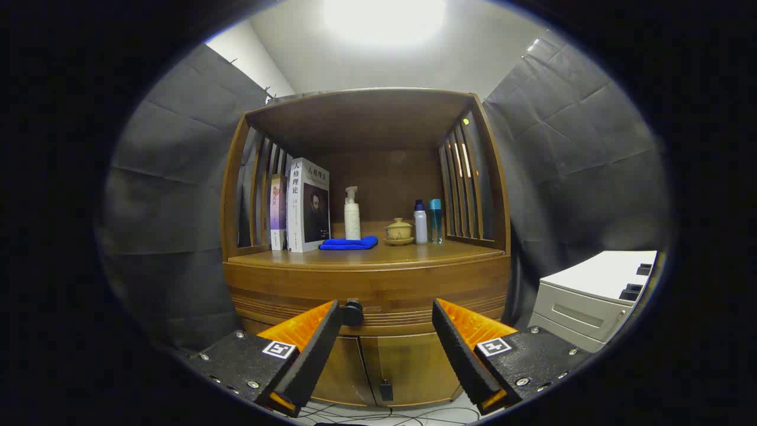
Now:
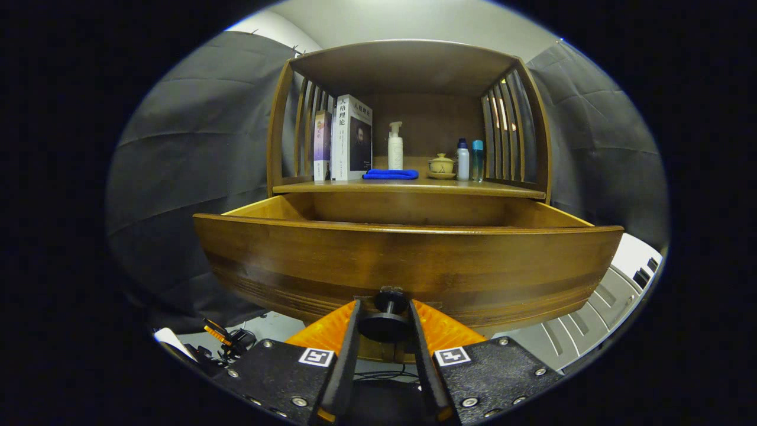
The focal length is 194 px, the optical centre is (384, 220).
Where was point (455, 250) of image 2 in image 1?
moved
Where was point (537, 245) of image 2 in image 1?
moved
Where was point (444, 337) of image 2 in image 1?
on the gripper
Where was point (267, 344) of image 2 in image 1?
on the gripper
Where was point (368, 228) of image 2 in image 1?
moved
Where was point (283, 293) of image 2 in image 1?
moved
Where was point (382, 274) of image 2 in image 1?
moved
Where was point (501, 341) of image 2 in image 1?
on the gripper
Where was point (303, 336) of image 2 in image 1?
on the gripper
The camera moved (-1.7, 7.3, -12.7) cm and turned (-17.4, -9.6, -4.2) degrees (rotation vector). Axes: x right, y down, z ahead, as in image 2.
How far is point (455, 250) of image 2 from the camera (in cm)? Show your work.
Match in image 1: it moved, so can't triangulate
Depth by eye ≈ 13.2 cm
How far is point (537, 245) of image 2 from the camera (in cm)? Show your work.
Match in image 1: it moved, so can't triangulate
Depth by eye ≈ 12.2 cm
